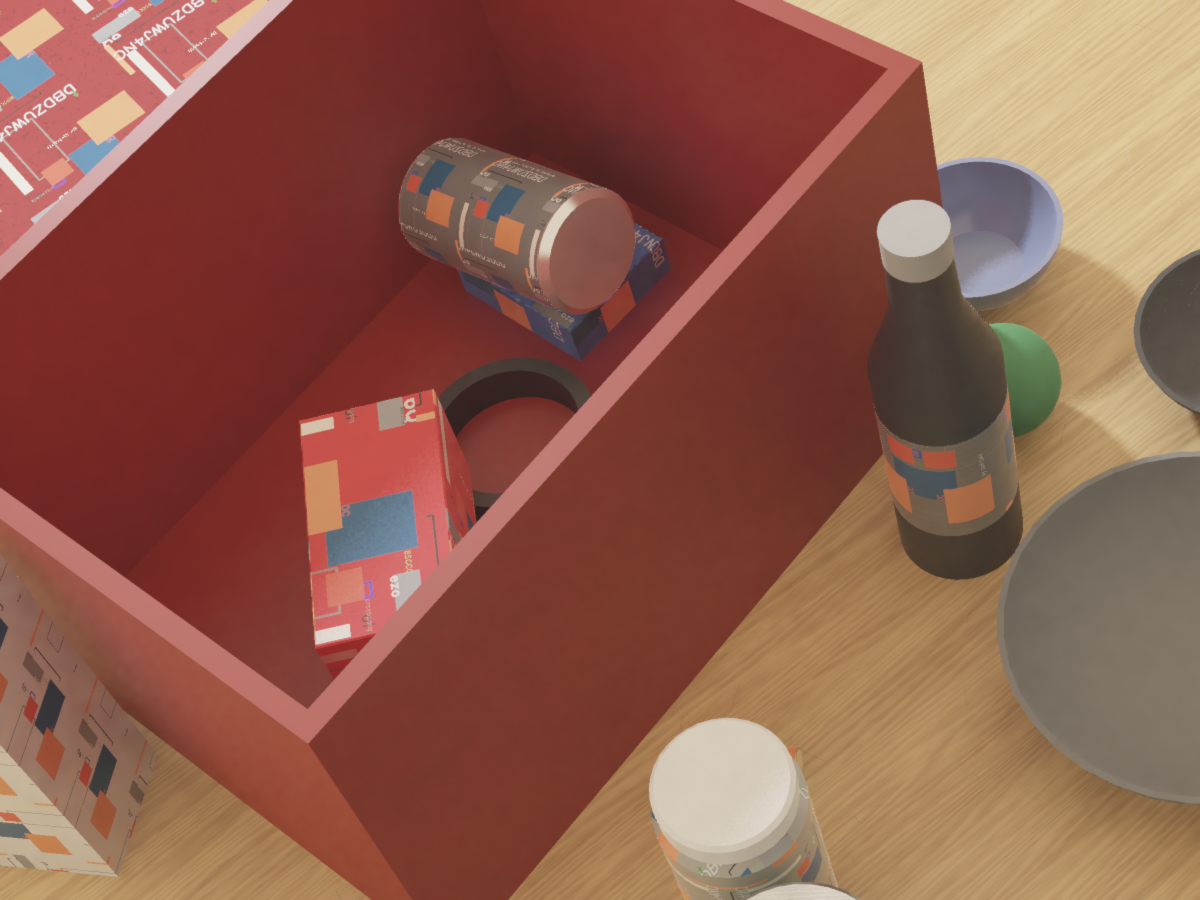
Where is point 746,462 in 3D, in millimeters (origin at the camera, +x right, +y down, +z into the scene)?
(67, 6, 1084)

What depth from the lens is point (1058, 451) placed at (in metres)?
1.17

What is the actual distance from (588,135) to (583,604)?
1.163 feet

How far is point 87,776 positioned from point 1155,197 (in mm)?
618

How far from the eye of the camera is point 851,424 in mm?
1151

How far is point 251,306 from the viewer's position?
48.26 inches

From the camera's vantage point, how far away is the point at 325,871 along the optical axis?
3.700 feet

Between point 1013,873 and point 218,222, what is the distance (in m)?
0.49

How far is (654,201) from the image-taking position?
1.30m

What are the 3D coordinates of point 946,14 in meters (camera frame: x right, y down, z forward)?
(0.197, -0.247, 1.352)

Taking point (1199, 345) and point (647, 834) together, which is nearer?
point (647, 834)

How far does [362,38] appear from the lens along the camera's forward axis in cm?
119.8

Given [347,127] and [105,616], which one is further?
[347,127]

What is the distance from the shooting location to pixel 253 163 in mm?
1177

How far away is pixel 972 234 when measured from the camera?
4.118 ft

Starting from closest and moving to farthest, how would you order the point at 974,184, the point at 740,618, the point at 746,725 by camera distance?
the point at 746,725 < the point at 740,618 < the point at 974,184

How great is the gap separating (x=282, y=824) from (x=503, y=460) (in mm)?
228
